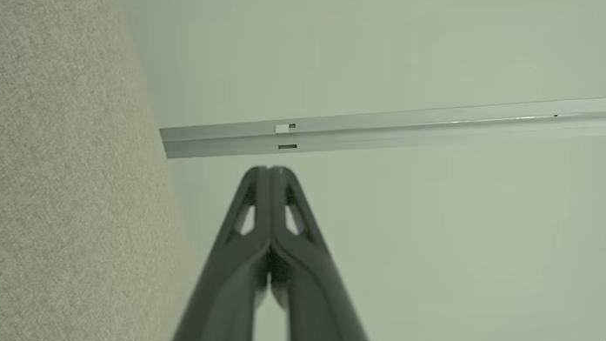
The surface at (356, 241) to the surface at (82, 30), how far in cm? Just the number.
74.3

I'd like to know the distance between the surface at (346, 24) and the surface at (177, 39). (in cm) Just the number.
27.1

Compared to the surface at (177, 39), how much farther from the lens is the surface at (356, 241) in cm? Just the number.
24.5

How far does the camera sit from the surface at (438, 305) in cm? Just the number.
101.3

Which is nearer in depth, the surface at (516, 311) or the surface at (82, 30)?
surface at (82, 30)

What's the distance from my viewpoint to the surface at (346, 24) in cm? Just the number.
66.8

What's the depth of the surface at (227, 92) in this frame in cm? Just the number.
72.2

